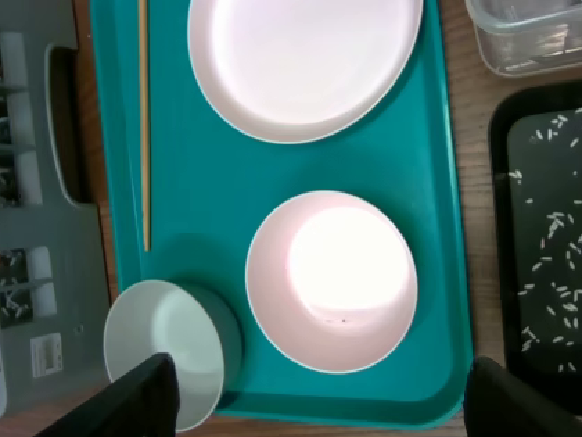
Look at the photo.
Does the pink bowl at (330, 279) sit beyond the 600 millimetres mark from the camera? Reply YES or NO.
NO
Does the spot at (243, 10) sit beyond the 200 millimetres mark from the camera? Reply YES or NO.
YES
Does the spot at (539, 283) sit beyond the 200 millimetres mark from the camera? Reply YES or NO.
YES
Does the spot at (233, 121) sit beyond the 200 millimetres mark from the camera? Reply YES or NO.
YES
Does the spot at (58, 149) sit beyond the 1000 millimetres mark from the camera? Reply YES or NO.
NO
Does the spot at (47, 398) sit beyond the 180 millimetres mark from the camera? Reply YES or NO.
YES
